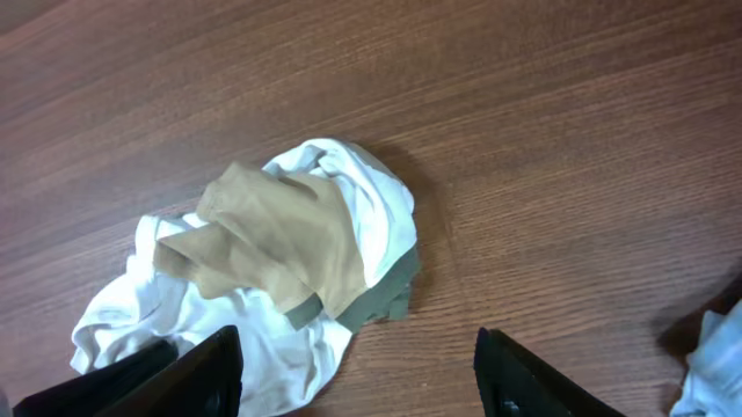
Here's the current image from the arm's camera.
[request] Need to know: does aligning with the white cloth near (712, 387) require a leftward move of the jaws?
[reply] no
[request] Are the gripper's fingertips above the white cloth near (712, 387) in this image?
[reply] yes
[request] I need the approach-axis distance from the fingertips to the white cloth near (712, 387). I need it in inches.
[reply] ~2.3 in
